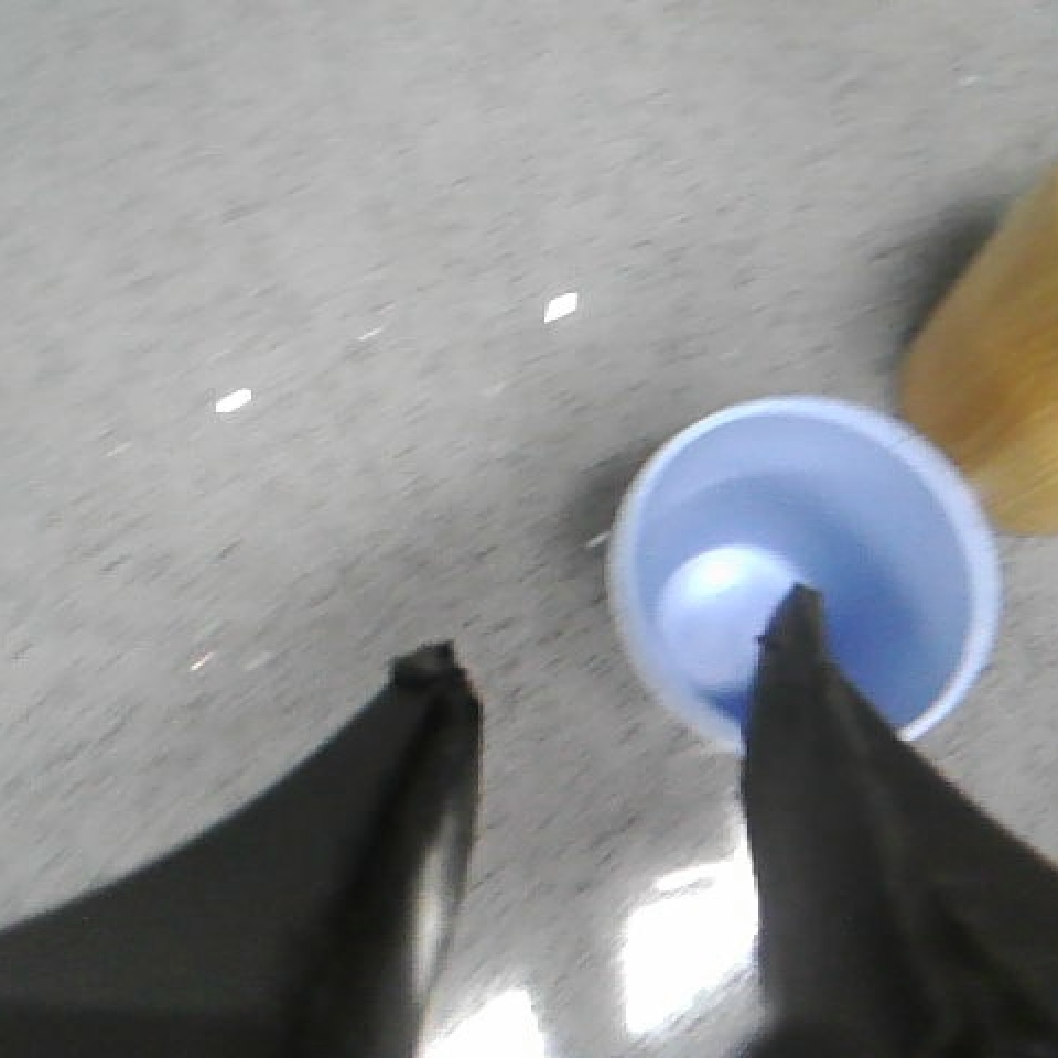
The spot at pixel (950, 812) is 9.4 in above the table.
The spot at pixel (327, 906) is 9.9 in above the table.
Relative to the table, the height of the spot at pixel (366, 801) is 9.4 in.
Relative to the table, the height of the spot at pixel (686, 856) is 0.0 in.
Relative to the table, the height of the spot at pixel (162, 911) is 9.9 in.
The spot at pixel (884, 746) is 9.0 in above the table.
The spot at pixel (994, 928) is 10.0 in above the table.
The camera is 12.8 in above the table.
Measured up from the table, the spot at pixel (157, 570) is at 0.0 in.
